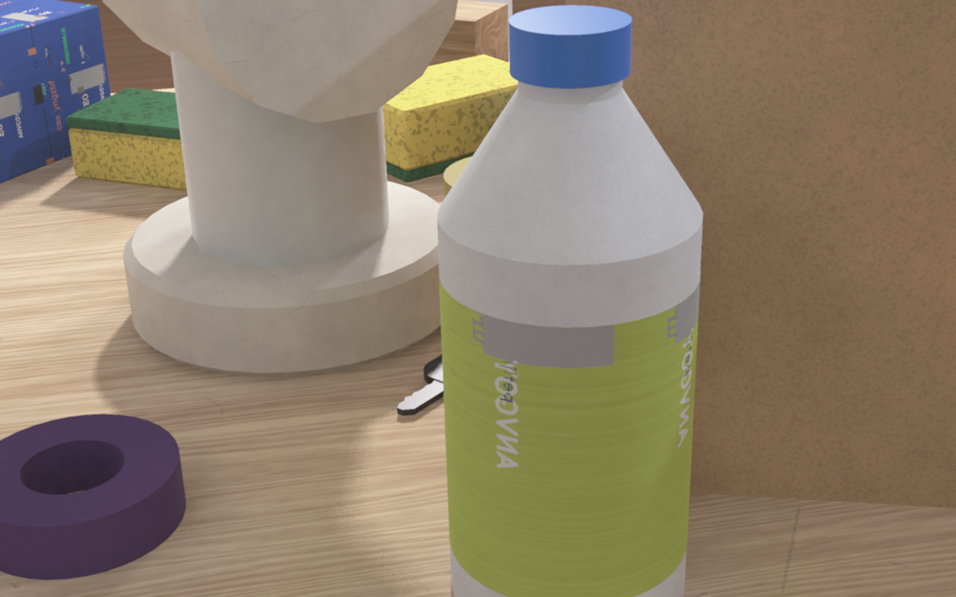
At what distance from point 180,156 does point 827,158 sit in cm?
39.9

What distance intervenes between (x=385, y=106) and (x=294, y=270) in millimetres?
204

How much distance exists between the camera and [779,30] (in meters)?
0.37

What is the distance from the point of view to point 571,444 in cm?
34.4

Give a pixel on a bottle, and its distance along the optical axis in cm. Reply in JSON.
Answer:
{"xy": [569, 330], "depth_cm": 33.0}

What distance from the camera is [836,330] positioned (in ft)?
1.34

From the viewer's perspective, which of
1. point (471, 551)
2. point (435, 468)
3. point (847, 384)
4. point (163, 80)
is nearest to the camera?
point (471, 551)

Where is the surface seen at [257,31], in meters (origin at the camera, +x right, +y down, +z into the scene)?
(-0.075, -0.091, 0.462)

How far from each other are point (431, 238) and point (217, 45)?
5.11 inches

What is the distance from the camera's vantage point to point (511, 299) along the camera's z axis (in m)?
0.33

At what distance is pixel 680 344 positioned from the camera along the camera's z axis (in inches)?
13.64

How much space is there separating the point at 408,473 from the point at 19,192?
0.35 m

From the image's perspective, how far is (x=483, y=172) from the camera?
1.108 ft

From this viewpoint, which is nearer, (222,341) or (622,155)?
(622,155)

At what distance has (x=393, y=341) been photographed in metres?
0.53

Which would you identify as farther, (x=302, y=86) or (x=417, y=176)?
(x=417, y=176)

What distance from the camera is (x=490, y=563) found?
36.9cm

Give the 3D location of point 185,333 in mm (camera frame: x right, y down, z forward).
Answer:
(-111, 13, 517)
